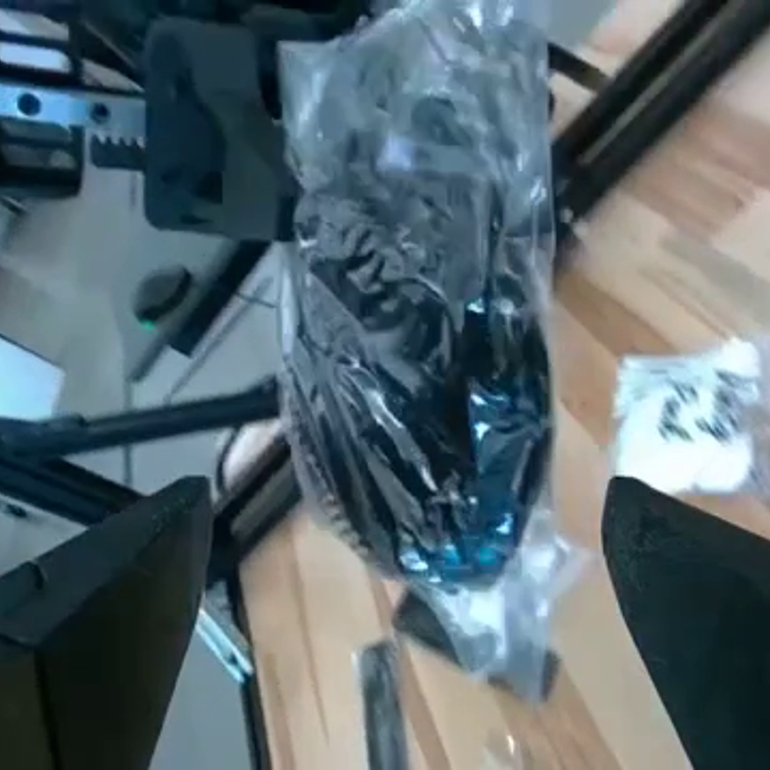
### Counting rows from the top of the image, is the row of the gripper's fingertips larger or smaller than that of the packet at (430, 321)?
The row number is larger for the gripper's fingertips.

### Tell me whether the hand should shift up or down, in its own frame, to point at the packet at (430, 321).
Shift up.

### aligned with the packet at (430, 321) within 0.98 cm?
no

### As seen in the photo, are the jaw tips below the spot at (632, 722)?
No.

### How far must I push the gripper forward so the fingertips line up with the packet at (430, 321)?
About 1.2 in along the axis.

